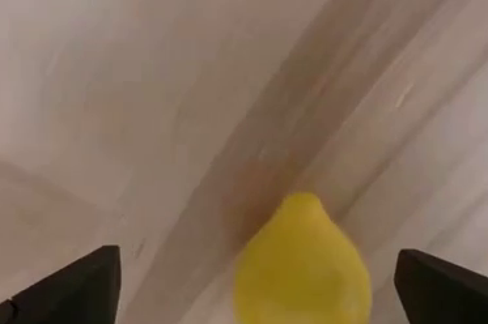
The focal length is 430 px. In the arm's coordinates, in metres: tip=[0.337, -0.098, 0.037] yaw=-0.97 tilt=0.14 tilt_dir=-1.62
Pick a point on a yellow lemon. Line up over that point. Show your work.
Yellow lemon: pixel (302, 281)
Spot straight below the gripper: (230, 194)
Gap right in the image ≈ 0.017 m
Gap up in the image ≈ -0.015 m
Image right, in the arm's axes = (cos(yaw), sin(yaw)) = (cos(-0.97), sin(-0.97)) = (0.565, -0.825)
Image up, in the arm's axes = (-sin(yaw), cos(yaw)) = (0.825, 0.565)
Move = gap right × image right + gap up × image up = 0.017 × (0.565, -0.825) + (-0.015) × (0.825, 0.565) = (-0.003, -0.022) m
New position = tip + move = (0.337, -0.098) + (-0.003, -0.022) = (0.334, -0.120) m
Distance to move = √((-0.003)² + (-0.022)²) = 0.022 m
Lined up before moving (within 0.02 m)? 0.022 ≥ 0.02, so no
